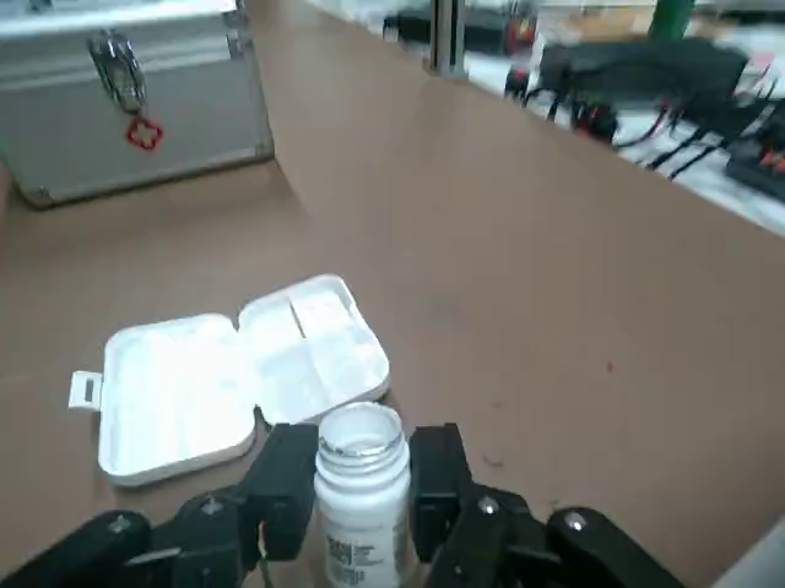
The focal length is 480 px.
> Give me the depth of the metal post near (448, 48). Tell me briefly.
Looks like 72.8 centimeters.
